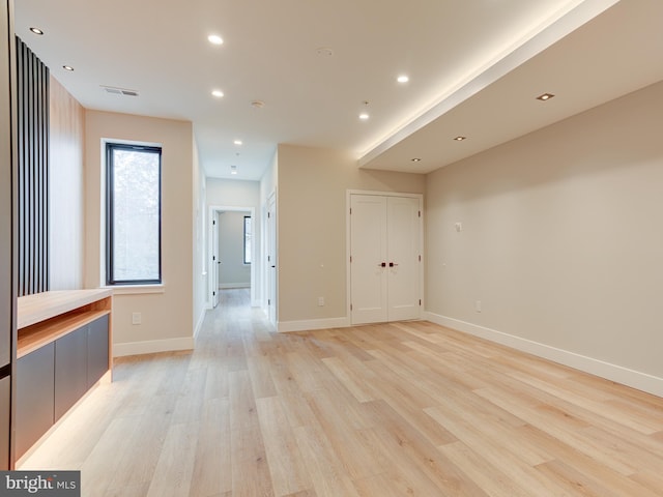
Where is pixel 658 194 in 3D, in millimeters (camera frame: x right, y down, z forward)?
(2798, -466, 2623)

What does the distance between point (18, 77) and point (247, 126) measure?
7.10ft

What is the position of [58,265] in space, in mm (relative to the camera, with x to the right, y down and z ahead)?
(-2702, 169, 3033)

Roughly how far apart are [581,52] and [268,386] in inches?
140

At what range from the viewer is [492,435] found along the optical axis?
2.04m

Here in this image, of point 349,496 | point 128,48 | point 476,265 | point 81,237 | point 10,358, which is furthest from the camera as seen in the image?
point 476,265

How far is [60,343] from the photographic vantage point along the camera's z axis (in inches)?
80.5

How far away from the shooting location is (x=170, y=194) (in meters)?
3.92

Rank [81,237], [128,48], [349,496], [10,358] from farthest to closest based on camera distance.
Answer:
1. [81,237]
2. [128,48]
3. [349,496]
4. [10,358]

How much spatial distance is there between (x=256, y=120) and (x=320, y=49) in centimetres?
163

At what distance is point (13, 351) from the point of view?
1.19m

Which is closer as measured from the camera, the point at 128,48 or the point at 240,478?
the point at 240,478

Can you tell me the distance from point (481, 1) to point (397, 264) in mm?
3934

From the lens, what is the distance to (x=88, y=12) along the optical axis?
216 cm

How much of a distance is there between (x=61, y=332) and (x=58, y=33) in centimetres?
228

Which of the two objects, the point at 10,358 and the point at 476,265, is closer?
the point at 10,358

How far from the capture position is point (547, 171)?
11.5 feet

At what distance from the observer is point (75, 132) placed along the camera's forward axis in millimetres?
3393

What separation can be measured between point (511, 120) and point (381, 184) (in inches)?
92.1

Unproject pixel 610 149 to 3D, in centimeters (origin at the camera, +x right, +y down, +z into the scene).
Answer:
(267, -95, 293)

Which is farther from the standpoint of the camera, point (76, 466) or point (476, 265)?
point (476, 265)

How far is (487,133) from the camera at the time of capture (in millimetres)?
3648

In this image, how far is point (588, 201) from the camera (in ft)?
10.2
